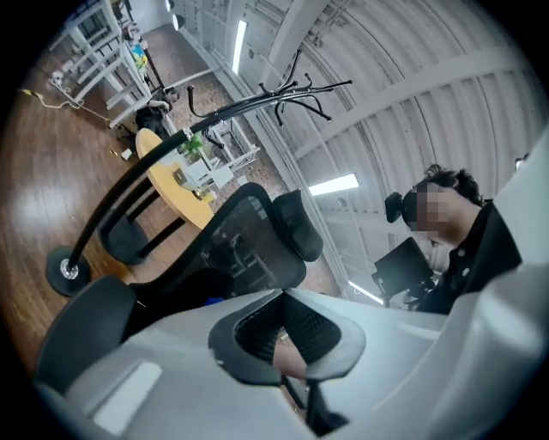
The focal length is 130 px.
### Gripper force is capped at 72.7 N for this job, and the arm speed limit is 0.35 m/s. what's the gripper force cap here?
The gripper force is capped at 72.7 N.

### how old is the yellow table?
can't tell from a photo

### Camera distance of point <315, 128>? Measure in feet. Reply in plain English.
That's 5.8 ft.

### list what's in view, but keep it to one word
Furniture

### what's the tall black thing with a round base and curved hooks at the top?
a coat rack

